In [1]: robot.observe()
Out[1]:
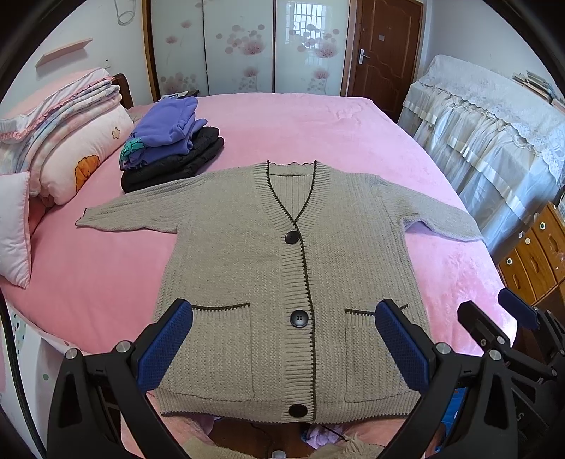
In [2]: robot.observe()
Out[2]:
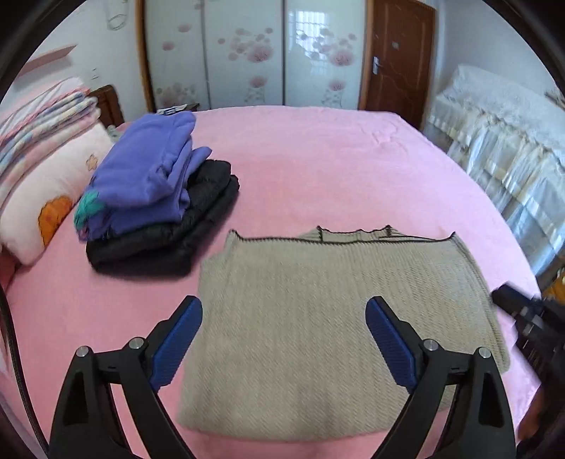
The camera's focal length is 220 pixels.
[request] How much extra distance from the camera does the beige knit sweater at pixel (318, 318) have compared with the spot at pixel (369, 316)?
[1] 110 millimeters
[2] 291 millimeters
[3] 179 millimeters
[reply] 3
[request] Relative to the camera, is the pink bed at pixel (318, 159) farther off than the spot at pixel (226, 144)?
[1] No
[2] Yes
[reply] 1
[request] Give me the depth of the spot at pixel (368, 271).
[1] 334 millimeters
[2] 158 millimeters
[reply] 1
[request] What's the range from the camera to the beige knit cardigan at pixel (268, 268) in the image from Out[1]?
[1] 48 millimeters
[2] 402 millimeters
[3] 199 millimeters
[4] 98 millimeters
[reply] 2
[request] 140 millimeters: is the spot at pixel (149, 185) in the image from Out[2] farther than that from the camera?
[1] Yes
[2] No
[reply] 1
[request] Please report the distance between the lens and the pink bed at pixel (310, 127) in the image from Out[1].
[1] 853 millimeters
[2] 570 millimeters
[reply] 1
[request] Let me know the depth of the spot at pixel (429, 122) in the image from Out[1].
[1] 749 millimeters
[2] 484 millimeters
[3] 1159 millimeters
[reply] 3
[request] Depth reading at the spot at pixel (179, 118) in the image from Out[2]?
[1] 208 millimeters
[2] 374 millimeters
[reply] 2
